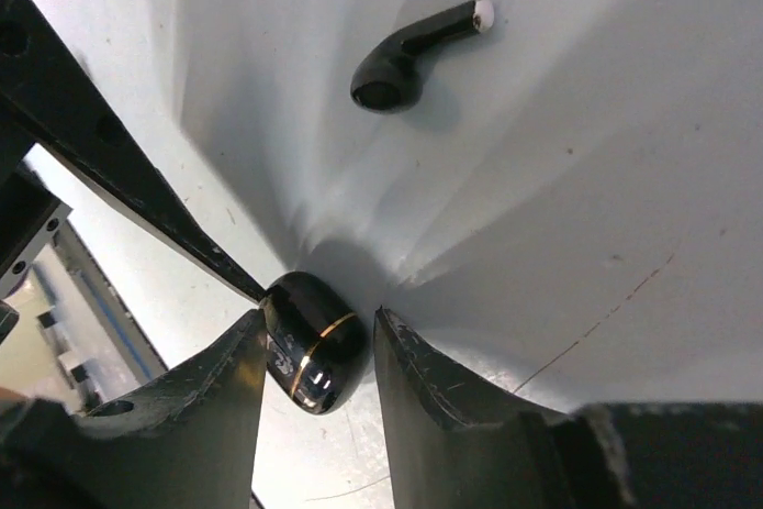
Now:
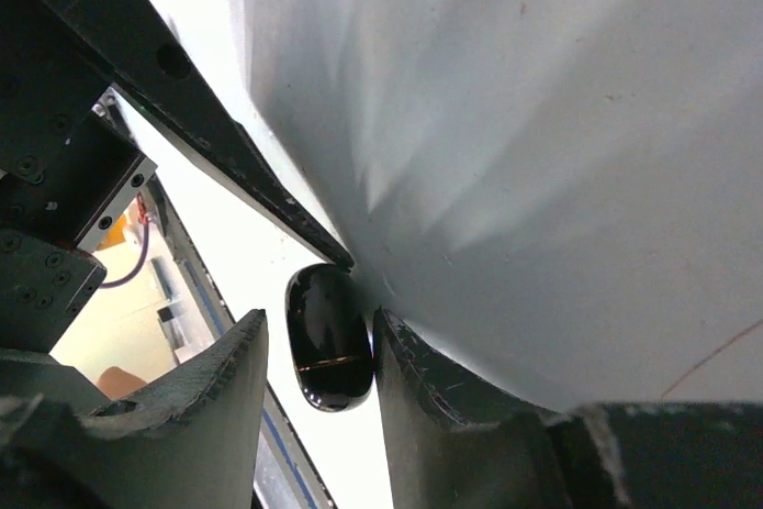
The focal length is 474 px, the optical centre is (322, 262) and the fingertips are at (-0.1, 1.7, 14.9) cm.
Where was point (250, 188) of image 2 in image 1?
[180, 240]
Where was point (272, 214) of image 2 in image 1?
[198, 260]
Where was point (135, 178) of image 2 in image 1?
[50, 223]
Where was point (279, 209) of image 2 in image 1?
[206, 257]
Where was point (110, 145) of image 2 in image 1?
[24, 193]
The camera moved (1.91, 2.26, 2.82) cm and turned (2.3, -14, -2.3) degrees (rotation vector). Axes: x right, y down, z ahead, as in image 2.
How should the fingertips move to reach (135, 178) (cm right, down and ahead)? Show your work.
In image 1: (50, 223)
Lens distortion: small
Without the rotation = (50, 223) rotated by (-2.3, 14, 2.3) degrees = (189, 237)
Shift in y = 237 - 178 = 59 px
Pixels from centre = 237 - 262 = -25 px
Depth = (focal length * move down - pixels from centre * move ahead) / shift = (474 * 2.26 - (-25) * 2.82) / 59 = (1071.24 - (-70.5)) / 59 = 1141.74 / 59 = 19.4 cm
Right of the camera = (x - centre x) * depth / focal length = (135 - 322) * 19.4 / 474 = -7.7 cm
Down from the camera = (y - centre y) * depth / focal length = (178 - 262) * 19.4 / 474 = -3.4 cm
From the fingertips = (right, down, depth) - fingertips = (-7.7, -3.4, 19.4) - (-0.1, 1.7, 14.9) = (-7.6, -5.1, 4.5) cm
Between the fingers? no
